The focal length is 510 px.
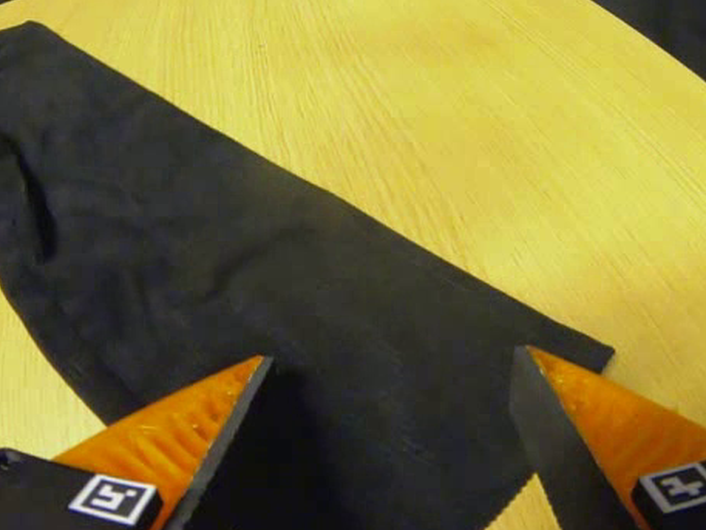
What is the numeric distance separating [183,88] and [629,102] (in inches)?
9.94

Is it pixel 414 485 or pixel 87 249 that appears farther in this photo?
pixel 87 249

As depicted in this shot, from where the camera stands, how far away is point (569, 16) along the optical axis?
0.947 feet

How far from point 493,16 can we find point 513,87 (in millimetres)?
99

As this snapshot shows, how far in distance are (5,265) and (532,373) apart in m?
0.215

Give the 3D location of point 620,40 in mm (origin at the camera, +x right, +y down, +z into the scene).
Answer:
(173, -159, 265)

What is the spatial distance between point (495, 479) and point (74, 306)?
16.2cm

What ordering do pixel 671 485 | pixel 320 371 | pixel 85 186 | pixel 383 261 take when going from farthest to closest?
pixel 85 186, pixel 383 261, pixel 320 371, pixel 671 485

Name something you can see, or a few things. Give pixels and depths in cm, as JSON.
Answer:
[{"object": "table", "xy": [575, 124], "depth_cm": 22.0}]

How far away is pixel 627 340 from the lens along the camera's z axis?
0.152 meters

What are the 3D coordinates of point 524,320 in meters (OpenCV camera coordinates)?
(0.057, 0.022, 0.162)

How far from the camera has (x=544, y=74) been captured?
247 mm

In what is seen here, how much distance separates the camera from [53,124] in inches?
9.79

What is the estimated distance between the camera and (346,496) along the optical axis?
0.131 m

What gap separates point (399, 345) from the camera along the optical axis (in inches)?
6.35

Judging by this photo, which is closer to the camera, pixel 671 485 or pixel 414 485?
pixel 671 485

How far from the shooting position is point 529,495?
127 mm

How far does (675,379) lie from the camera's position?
0.141 m
